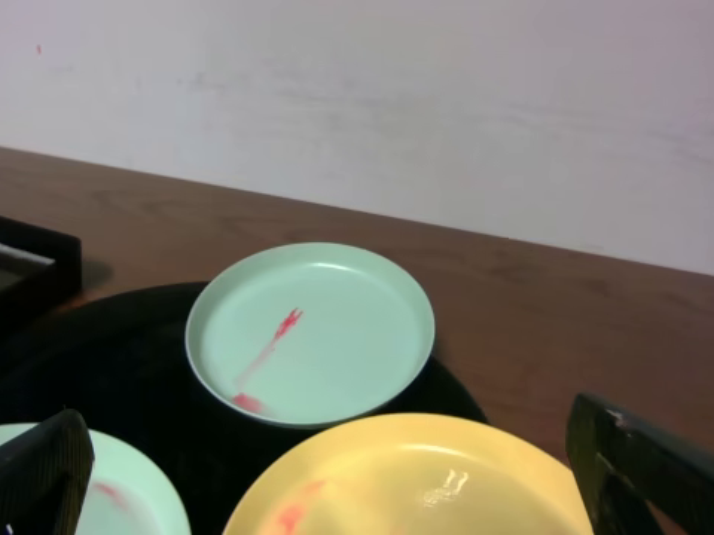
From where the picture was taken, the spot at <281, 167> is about 627 mm away.
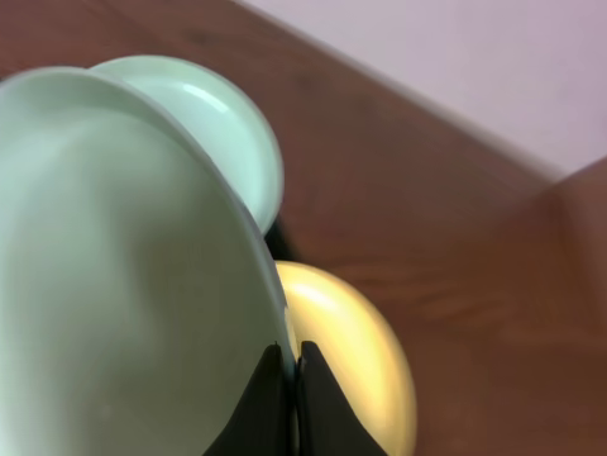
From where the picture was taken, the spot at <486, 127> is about 698 mm away.
